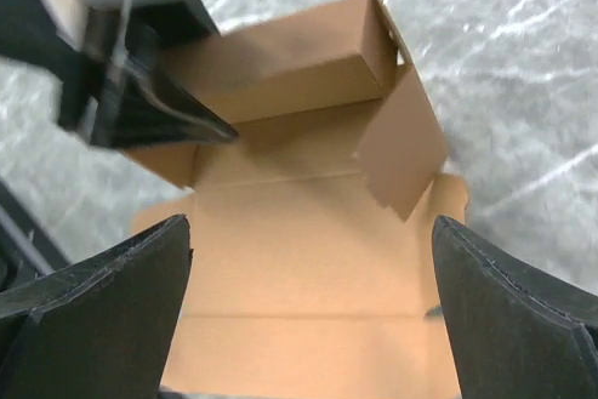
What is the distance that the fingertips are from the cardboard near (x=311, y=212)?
The cardboard near (x=311, y=212) is located 17.3 centimetres from the end effector's fingertips.

